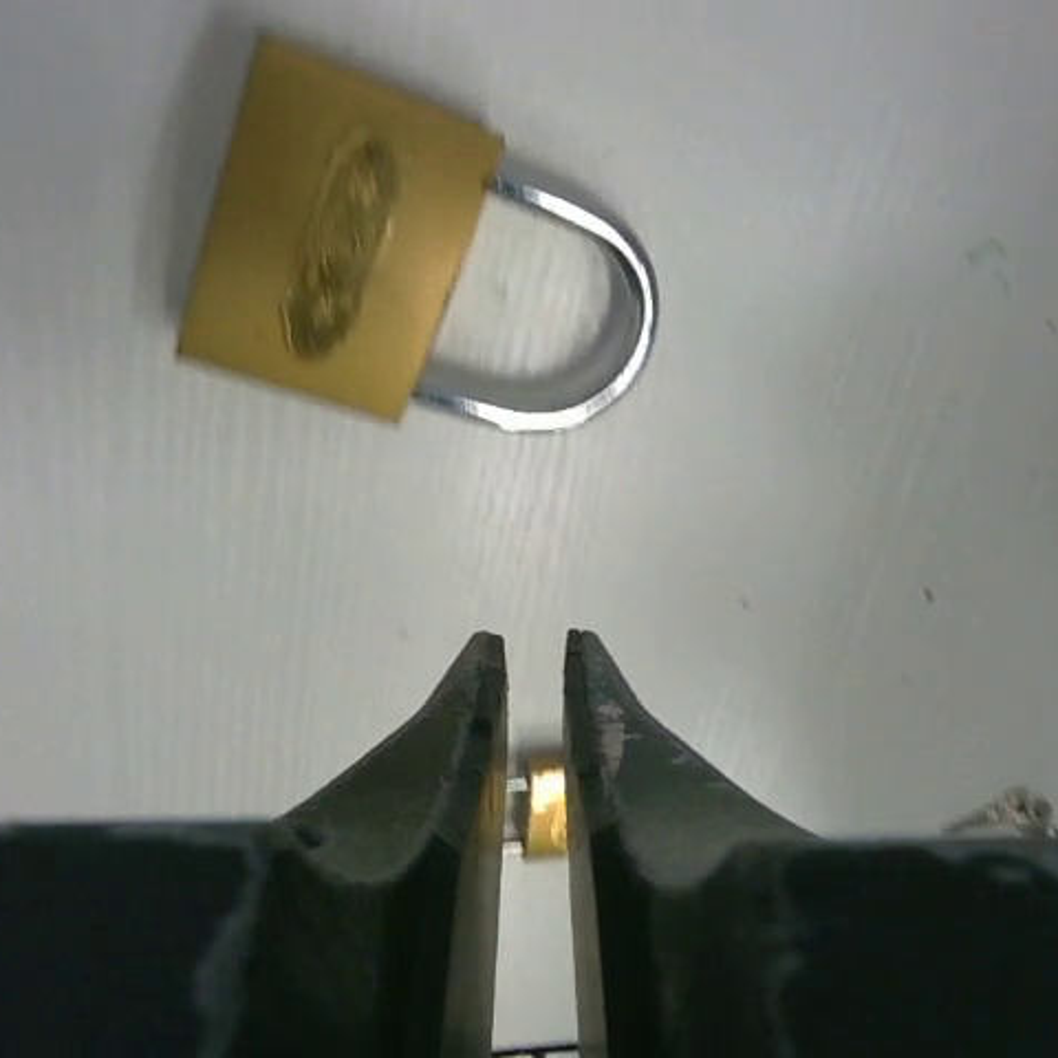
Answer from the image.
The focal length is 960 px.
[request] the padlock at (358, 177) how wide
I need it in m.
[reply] 0.06
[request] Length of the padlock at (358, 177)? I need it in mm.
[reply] 101
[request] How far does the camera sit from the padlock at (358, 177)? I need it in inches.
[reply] 7
